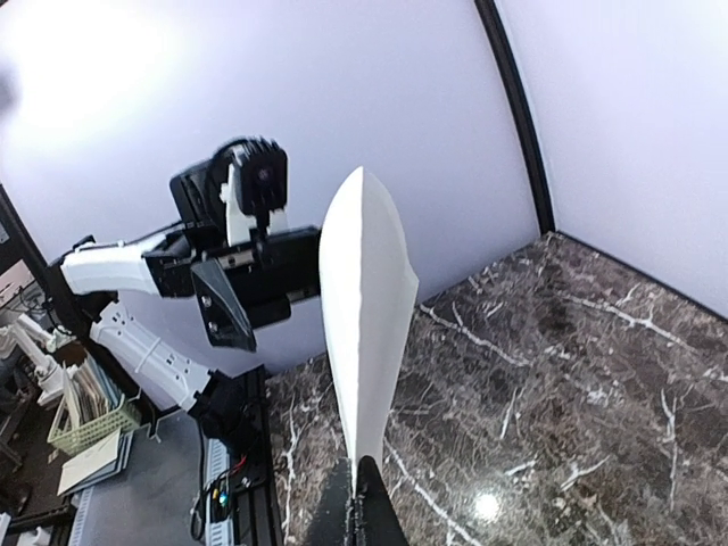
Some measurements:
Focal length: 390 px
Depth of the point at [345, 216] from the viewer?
Somewhere near 9.9 cm.
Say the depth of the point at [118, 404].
About 74.3 cm from the camera.
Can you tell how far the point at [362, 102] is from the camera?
Maybe 65.7 cm.
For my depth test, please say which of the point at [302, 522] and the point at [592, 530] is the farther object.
the point at [302, 522]
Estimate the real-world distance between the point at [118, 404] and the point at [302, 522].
~54.9 cm
